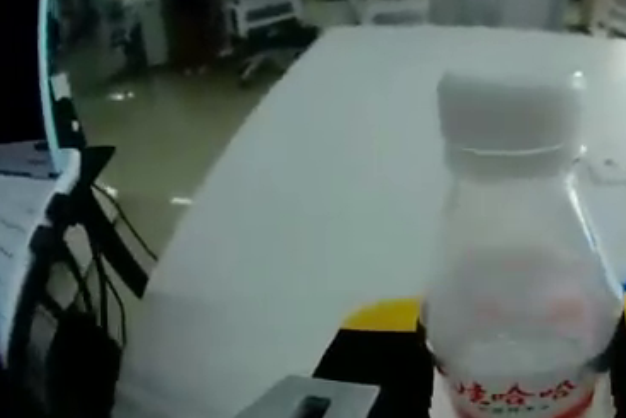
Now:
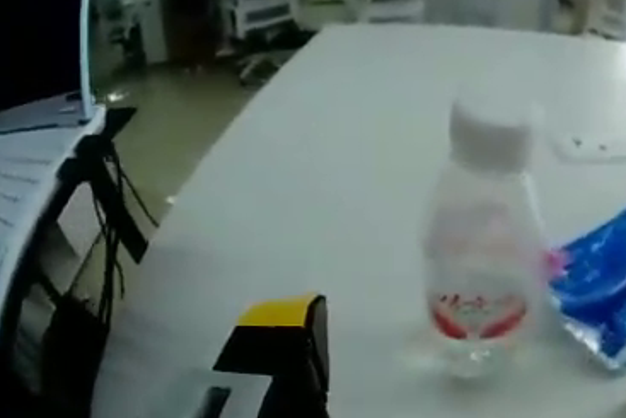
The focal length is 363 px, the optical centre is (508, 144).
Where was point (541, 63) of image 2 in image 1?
[557, 68]
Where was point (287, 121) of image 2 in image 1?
[286, 140]
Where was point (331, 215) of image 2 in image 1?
[339, 256]
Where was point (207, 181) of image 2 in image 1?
[201, 212]
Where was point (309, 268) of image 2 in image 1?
[319, 322]
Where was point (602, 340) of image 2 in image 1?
out of view
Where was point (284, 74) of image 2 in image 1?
[282, 83]
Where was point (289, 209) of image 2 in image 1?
[291, 248]
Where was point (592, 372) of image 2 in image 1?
out of view
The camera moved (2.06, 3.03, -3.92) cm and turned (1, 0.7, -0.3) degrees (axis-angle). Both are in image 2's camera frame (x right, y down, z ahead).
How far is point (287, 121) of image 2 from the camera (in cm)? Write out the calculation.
Match in image 1: (286, 140)
Lens distortion: too large to triangulate
Estimated depth ≈ 42.1 cm
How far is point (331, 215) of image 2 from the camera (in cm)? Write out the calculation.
Match in image 1: (339, 256)
Lens distortion: too large to triangulate
Estimated depth ≈ 29.9 cm
